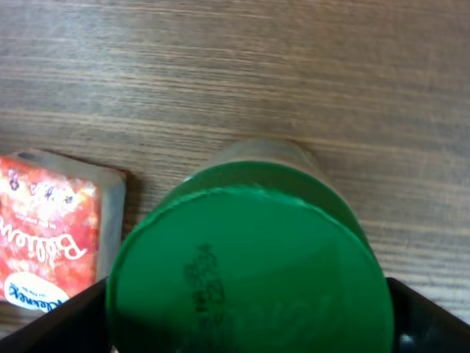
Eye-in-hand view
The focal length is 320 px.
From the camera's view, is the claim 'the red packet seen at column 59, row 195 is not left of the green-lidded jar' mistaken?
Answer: Yes.
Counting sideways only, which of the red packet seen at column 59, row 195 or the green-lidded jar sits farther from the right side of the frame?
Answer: The red packet.
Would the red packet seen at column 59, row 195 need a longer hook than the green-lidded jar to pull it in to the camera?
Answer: Yes.
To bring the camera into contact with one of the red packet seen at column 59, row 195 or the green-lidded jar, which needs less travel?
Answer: The green-lidded jar.
